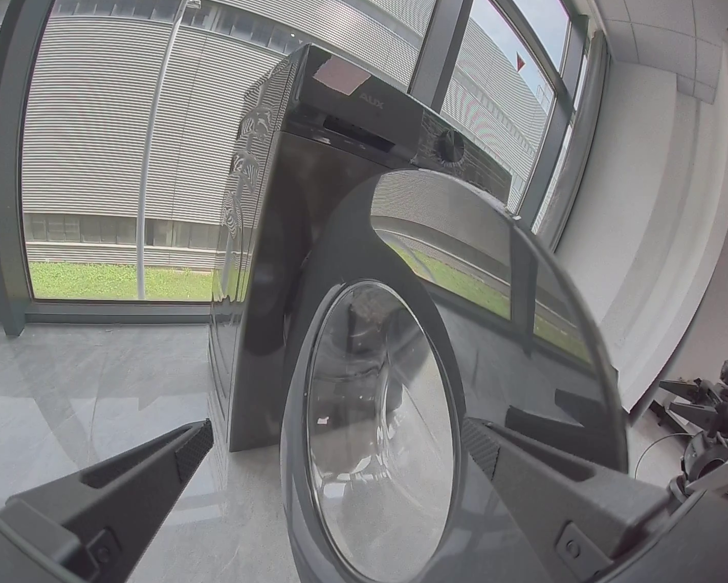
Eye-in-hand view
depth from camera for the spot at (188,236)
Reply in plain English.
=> Maybe 33.2 inches.
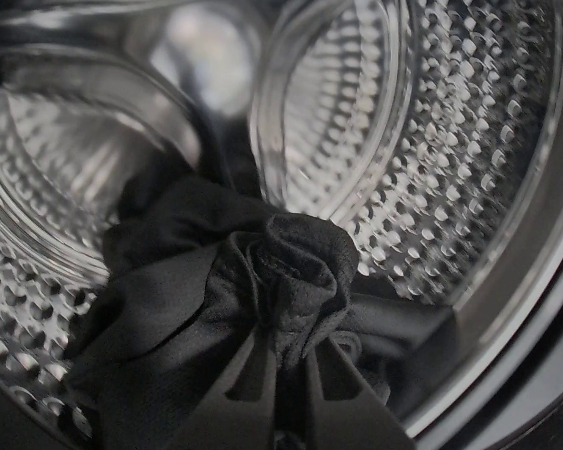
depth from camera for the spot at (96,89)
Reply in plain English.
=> Maybe 4.1 inches.
